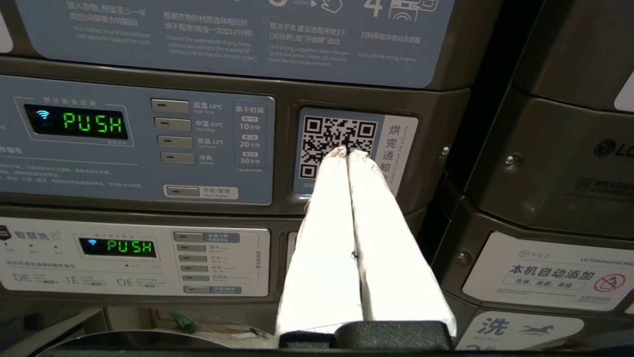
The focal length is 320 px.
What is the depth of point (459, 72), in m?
0.264
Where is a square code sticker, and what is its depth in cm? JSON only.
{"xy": [373, 133], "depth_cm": 27.8}
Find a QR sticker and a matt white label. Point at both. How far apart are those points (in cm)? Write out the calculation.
QR sticker: at (329, 133), depth ≈ 27.6 cm
Matt white label: at (501, 330), depth ≈ 44.1 cm
Offset across the image ≈ 34.6 cm
Depth offset = 44.1 − 27.6 = 16.5 cm
Total distance = √(offset across the image² + depth offset²) = √(34.6² + 16.5²) = 38.3 cm
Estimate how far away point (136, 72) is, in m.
0.232
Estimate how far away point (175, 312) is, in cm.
39.3
